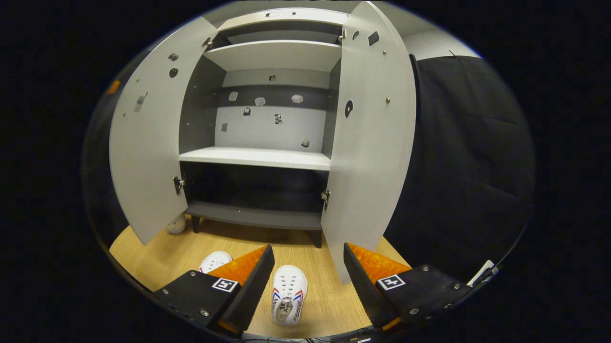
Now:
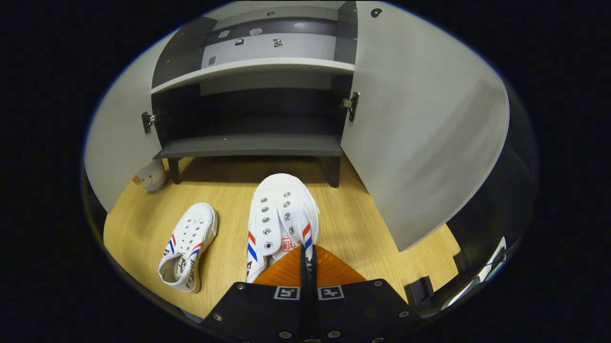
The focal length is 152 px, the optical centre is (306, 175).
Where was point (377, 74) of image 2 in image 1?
[339, 183]
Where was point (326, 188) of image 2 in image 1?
[312, 248]
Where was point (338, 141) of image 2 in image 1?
[319, 221]
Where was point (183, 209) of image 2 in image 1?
[204, 252]
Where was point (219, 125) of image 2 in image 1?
[232, 193]
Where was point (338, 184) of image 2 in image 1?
[320, 246]
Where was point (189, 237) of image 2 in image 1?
hidden
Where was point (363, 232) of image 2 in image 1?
[336, 279]
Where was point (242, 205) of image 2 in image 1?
hidden
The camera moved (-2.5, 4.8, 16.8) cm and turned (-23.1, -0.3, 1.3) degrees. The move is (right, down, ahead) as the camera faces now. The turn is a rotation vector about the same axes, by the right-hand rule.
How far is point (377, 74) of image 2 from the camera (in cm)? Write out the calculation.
In image 1: (339, 183)
Lens distortion: too large to triangulate
Estimated depth ≈ 15.2 cm
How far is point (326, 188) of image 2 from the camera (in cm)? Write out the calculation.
In image 1: (312, 248)
Lens distortion: too large to triangulate
Estimated depth ≈ 41.7 cm
